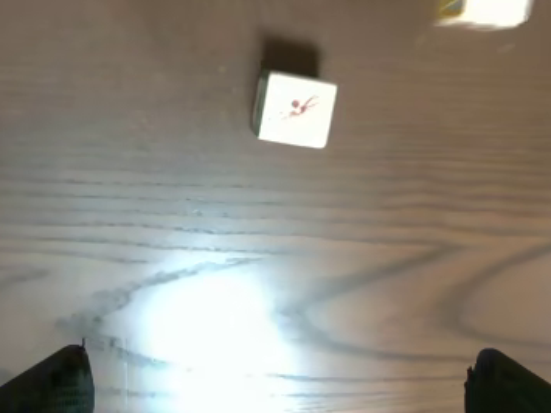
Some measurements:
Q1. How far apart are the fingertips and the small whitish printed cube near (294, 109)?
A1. 0.149 m

